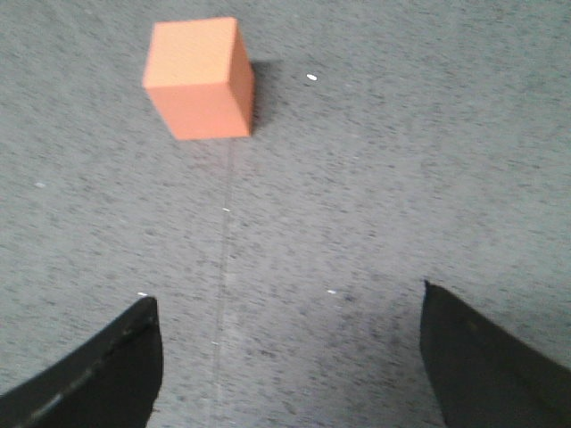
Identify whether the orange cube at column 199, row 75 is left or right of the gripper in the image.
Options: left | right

left

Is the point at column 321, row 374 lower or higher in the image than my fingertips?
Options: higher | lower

lower

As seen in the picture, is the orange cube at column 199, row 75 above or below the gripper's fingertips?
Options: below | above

above

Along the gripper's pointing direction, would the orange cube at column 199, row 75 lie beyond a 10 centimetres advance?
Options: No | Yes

Yes

